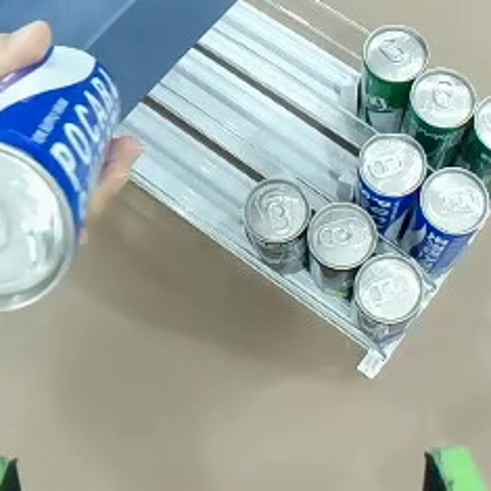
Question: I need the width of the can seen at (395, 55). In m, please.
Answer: Approximately 0.039 meters.

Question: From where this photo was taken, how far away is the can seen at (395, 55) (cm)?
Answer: Approximately 57.0 centimeters.

